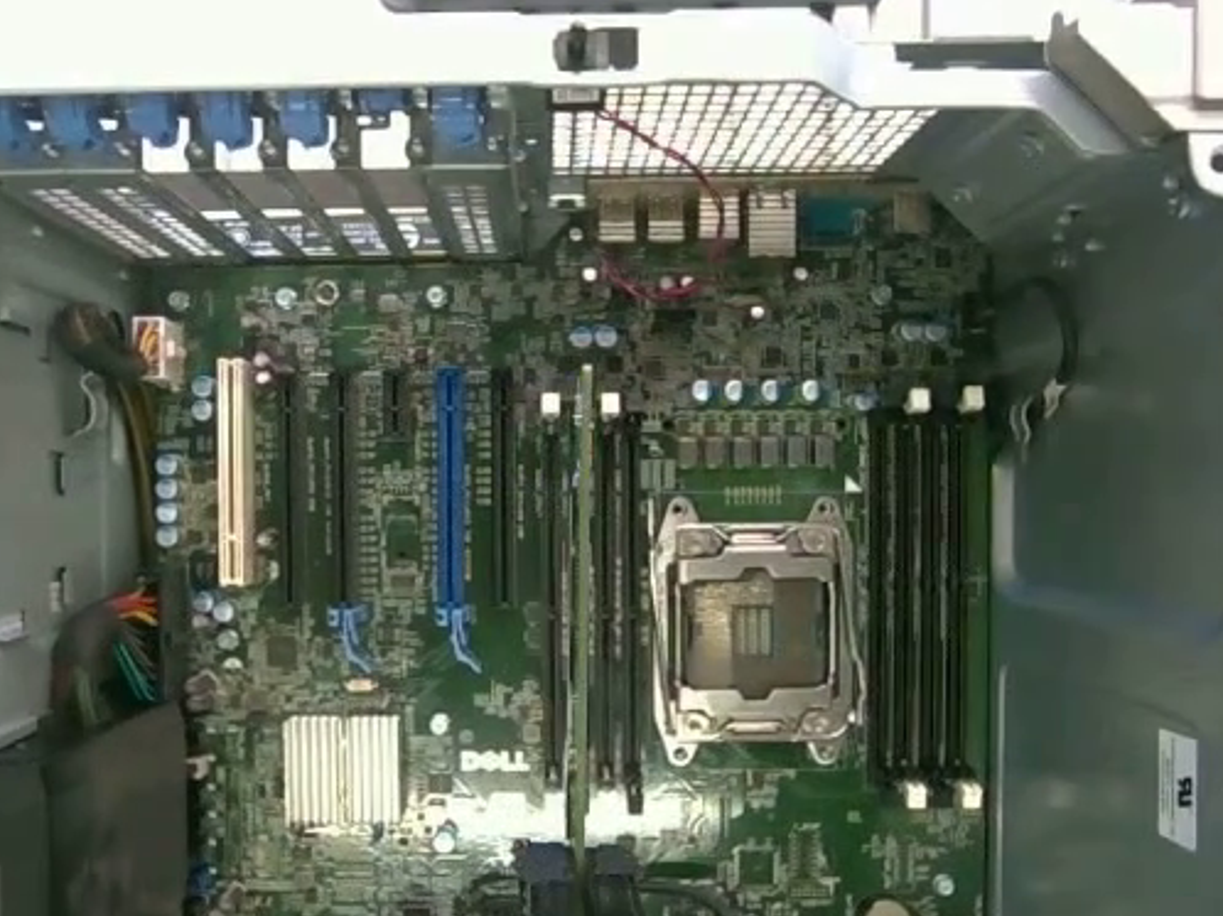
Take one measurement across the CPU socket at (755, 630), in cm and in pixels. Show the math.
Physical span ≈ 8.4 cm
Edge pixels: (754, 525), (758, 741)
Span in the image = √((758 - 754)² + (741 - 525)²) = 216 px
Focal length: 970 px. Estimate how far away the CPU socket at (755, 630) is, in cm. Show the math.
Depth = focal length × physical span / span in the image = 970 × 8.4 / 216 = 37.7 cm
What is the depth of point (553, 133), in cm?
29.8
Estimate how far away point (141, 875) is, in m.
0.319
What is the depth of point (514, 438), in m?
0.375
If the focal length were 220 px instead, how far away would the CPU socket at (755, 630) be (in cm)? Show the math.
Depth = focal length × physical span / span in the image = 220 × 8.4 / 216 = 8.6 cm
